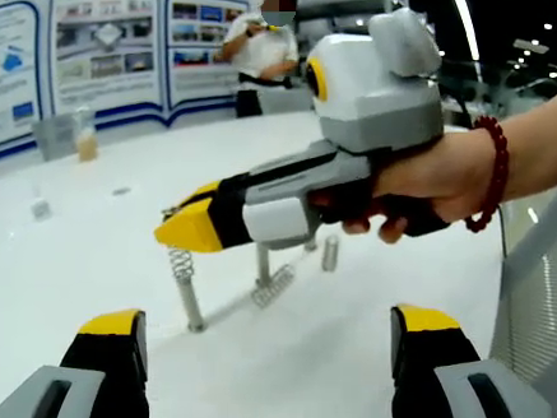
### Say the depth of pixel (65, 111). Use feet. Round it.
Looks like 5 feet.

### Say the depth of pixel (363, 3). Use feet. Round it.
Looks like 6 feet.

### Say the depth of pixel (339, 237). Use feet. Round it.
Looks like 1 foot.

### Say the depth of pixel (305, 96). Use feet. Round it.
Looks like 6 feet.

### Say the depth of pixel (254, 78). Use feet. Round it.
Looks like 5 feet.

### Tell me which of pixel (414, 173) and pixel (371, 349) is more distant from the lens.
Pixel (371, 349) lies farther out.

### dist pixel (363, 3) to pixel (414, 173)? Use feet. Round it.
Close to 9 feet.

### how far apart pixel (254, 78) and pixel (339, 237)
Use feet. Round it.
It's about 5 feet.

